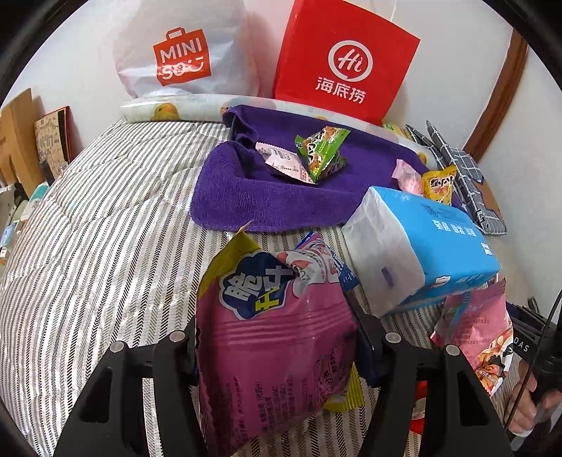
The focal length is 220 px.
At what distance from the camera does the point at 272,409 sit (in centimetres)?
5.9

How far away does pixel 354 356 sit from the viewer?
0.082 m

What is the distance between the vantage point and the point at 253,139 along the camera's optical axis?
24.4 cm

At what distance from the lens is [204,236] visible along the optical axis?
154 millimetres

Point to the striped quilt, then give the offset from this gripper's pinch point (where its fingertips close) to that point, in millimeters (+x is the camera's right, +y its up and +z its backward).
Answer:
[105, 218], offset (-155, 53, -8)

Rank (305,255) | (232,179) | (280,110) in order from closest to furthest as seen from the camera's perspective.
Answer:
(305,255), (232,179), (280,110)

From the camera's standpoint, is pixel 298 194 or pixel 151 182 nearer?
pixel 298 194

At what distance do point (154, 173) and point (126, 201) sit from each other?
49mm

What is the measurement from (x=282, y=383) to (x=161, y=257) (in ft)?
0.380

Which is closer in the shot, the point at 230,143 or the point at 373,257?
the point at 373,257

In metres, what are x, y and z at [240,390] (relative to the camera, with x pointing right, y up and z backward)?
(-0.016, -0.052, -0.061)

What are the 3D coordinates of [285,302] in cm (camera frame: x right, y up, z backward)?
(0.0, -2.4, -8.0)

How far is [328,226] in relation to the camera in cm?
18.9

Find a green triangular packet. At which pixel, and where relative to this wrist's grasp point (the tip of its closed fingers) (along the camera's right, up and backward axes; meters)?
(321, 149), offset (0.039, 0.129, -0.081)

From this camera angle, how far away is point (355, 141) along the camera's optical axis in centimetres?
33.0

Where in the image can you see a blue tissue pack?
(432, 246)

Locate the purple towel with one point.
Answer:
(266, 200)

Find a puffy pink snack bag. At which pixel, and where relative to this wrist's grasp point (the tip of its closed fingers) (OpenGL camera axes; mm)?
(270, 355), offset (-5, -6, 62)

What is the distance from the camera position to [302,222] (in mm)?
165

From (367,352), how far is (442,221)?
12.9 cm

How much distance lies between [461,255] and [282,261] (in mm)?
136

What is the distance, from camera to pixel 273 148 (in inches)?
8.53
